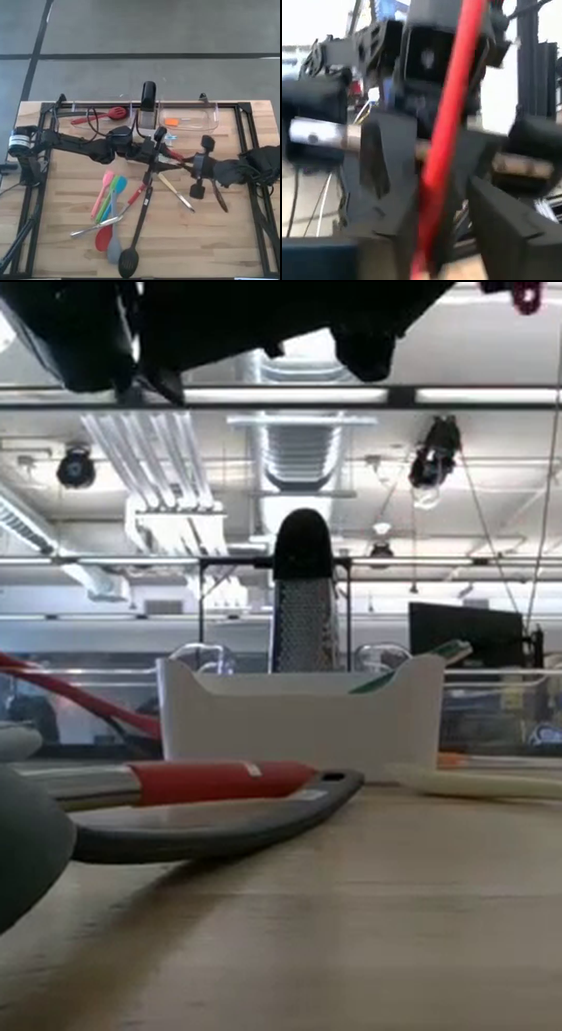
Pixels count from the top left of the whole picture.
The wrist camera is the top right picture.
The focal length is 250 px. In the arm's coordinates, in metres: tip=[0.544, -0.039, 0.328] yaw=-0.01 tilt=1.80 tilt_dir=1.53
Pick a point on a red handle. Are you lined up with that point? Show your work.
Red handle: pixel (442, 148)
Spot straight below the gripper: (447, 210)
Gap right in the image ≈ 0.001 m
Gap up in the image ≈ -0.008 m, ignoring height (the point only appears above the landing spot because of the viewpoint)
Image right, in the arm's axes = (cos(yaw), sin(yaw)) = (cos(-0.01), sin(-0.01)) = (1.000, -0.010)
Image up, in the arm's axes = (-sin(yaw), cos(yaw)) = (0.010, 1.000)
Move = gap right × image right + gap up × image up = 0.001 × (1.000, -0.010) + (-0.008) × (0.010, 1.000) = (0.001, -0.008) m
Goal = tip + move = (0.544, -0.039) + (0.001, -0.008) = (0.545, -0.047) m
Length of the move = √(0.001² + (-0.008)²) = 0.008 m
Lined up (within 0.02 m)? 0.008 < 0.02, so yes
